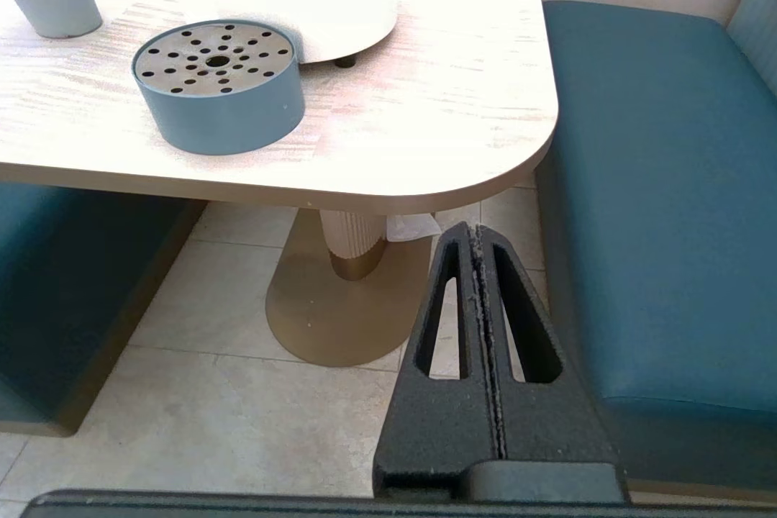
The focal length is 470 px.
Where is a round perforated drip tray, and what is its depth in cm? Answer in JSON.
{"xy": [214, 58], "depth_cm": 36.9}
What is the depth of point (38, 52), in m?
0.454
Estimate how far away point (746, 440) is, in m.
0.632
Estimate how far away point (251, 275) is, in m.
1.156
